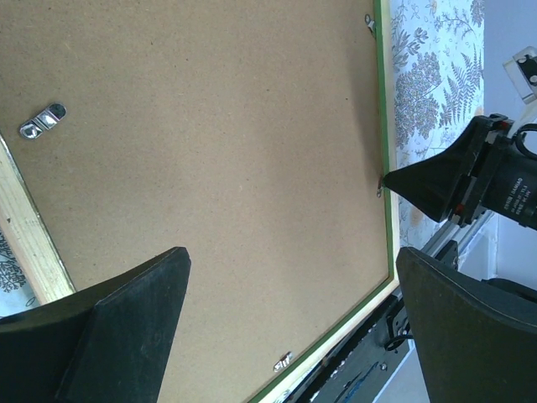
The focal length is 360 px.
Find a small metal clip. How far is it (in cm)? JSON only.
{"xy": [47, 119], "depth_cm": 18.0}
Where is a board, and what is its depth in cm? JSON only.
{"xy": [212, 153], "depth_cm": 25.0}
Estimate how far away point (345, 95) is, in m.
0.333
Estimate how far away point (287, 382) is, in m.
0.356
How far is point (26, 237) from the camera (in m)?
0.181
